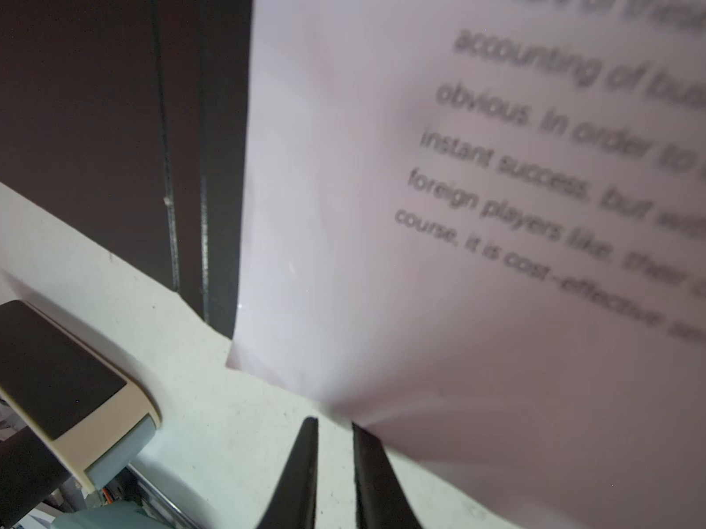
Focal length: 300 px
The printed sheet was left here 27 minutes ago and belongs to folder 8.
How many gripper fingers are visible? There are two gripper fingers visible.
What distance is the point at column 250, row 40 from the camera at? 61 millimetres
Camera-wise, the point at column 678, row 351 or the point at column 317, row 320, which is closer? the point at column 678, row 351
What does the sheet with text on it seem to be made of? Paper
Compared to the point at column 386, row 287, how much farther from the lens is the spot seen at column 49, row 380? 84 millimetres
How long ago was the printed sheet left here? 27 minutes ago
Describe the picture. A printed sheet of paper hangs over a white surface beside a dark panel, with two dark gripper fingers at the bottom and a black, cream and grey object at the lower left.
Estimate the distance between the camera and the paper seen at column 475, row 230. 58 millimetres
